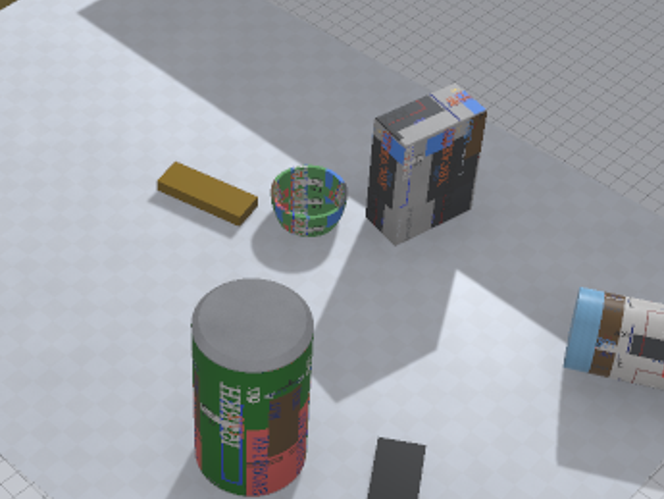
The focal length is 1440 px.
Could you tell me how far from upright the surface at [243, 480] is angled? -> approximately 0°
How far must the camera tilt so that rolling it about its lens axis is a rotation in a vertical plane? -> approximately 46°
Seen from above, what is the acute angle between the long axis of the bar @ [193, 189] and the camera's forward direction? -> approximately 64°
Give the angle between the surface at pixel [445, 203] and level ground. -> approximately 90°
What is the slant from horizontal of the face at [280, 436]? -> approximately 90°
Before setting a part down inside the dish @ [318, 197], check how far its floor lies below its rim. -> approximately 2 cm
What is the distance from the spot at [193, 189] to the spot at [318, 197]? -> approximately 9 cm
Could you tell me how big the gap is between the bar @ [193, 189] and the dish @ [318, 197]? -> approximately 1 cm
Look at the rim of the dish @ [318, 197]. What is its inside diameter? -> approximately 5 cm
